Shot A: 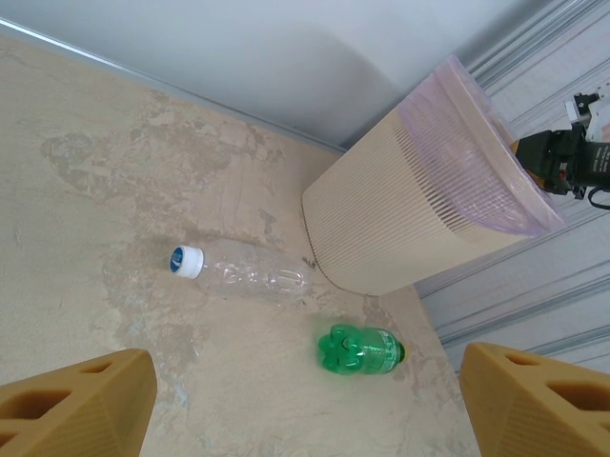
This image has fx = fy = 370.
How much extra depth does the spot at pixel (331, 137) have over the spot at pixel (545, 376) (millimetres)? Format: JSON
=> {"value_mm": 869}
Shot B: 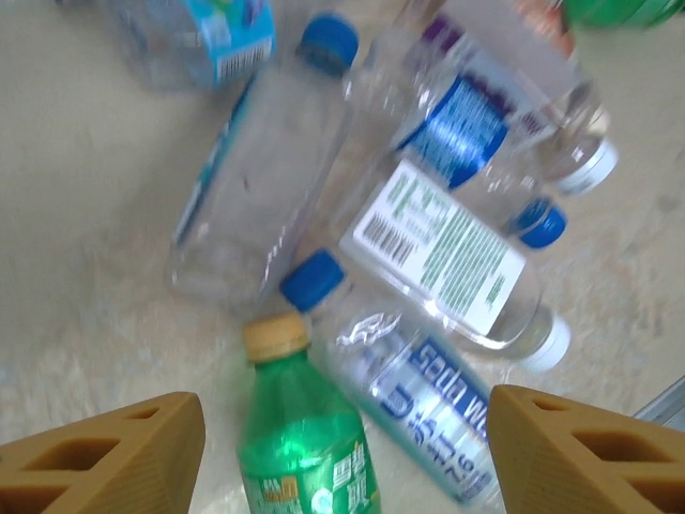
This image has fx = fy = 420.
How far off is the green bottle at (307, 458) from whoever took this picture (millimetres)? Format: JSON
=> {"value_mm": 174}
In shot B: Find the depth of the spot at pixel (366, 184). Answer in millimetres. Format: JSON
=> {"value_mm": 218}
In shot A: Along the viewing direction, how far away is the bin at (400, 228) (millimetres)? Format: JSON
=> {"value_mm": 474}
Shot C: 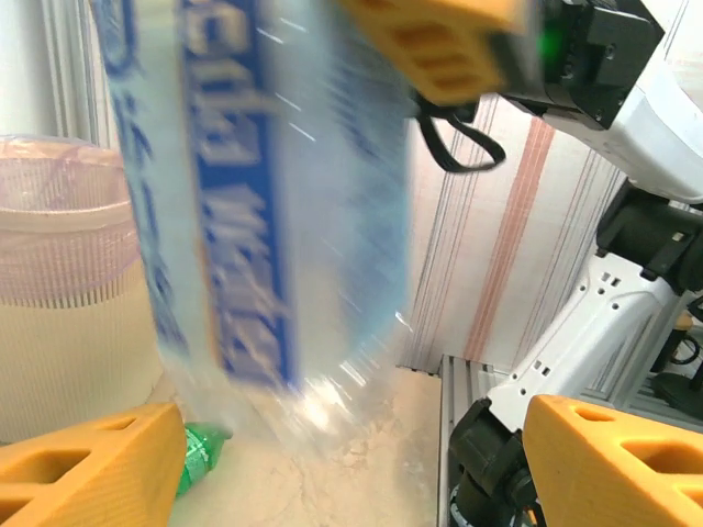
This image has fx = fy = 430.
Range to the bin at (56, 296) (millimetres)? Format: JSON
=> {"value_mm": 396}
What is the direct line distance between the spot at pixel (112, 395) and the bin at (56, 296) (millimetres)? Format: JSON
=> {"value_mm": 151}
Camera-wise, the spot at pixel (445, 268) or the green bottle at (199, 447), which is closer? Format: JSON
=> {"value": "green bottle at (199, 447)"}
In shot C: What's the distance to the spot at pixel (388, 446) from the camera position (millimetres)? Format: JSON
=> {"value_mm": 568}
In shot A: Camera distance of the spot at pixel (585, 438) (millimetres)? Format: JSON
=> {"value_mm": 54}
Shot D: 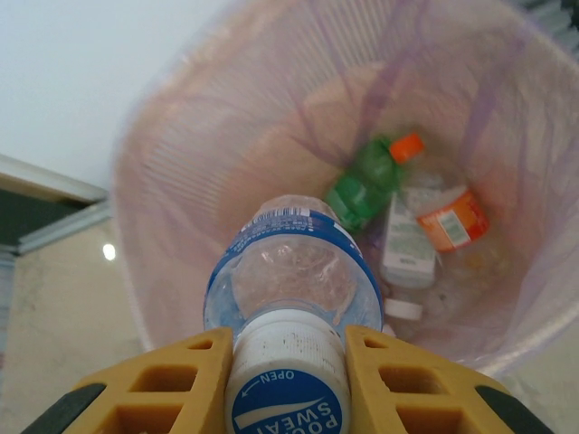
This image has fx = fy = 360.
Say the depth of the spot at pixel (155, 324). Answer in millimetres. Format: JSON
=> {"value_mm": 201}
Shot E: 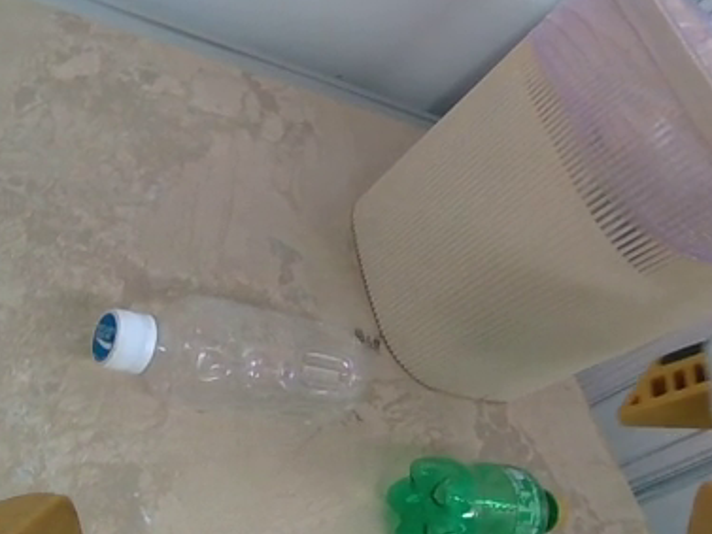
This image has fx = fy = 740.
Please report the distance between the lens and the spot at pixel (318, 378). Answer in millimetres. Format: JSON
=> {"value_mm": 431}
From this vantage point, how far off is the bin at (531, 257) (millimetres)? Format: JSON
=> {"value_mm": 484}
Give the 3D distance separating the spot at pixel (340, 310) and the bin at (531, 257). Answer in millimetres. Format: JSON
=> {"value_mm": 159}
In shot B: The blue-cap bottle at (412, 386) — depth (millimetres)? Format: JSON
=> {"value_mm": 193}
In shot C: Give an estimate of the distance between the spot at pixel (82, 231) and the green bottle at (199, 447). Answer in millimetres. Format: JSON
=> {"value_mm": 253}
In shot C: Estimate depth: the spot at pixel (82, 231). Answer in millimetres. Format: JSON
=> {"value_mm": 376}
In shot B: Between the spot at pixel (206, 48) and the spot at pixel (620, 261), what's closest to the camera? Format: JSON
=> {"value": "spot at pixel (206, 48)"}
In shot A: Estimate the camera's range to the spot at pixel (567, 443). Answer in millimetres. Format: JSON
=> {"value_mm": 57}
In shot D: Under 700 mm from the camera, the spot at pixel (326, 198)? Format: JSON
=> {"value": true}
